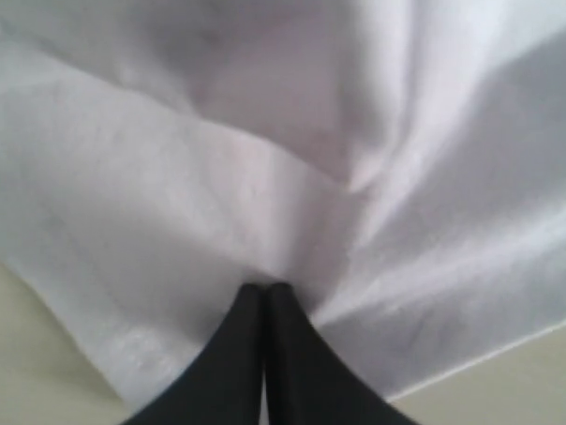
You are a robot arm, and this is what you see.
From where the picture was taken, point (171, 415) is about 2.6 inches away.
From where the picture was taken, point (259, 292) is about 4.4 inches away.
From where the picture was taken, point (495, 343) is about 4.6 inches away.
From where the picture was taken, point (303, 199) is about 4.3 inches away.
From where the picture was taken, point (205, 252) is about 4.3 inches away.
From where the picture was taken, point (85, 311) is about 4.6 inches away.
